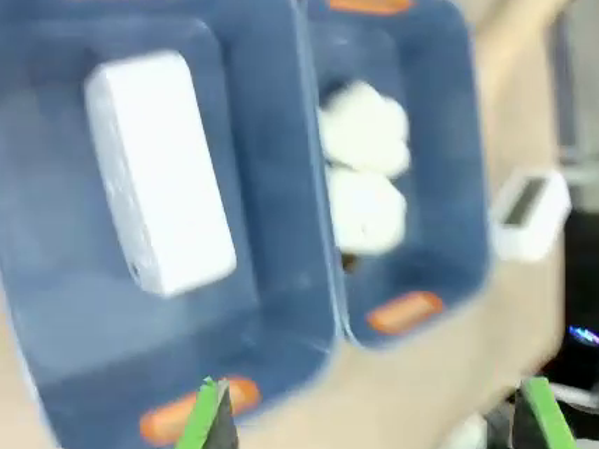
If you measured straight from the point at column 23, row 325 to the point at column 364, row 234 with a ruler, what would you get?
approx. 26.6 cm
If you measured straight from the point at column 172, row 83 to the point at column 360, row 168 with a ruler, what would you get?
approx. 18.6 cm
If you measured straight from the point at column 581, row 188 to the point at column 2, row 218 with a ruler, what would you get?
approx. 238.2 cm
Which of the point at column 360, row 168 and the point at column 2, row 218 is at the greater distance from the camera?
the point at column 360, row 168
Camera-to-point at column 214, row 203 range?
approx. 28.9 cm
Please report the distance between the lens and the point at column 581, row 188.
approx. 212.1 cm
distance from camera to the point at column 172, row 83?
approx. 26.7 cm
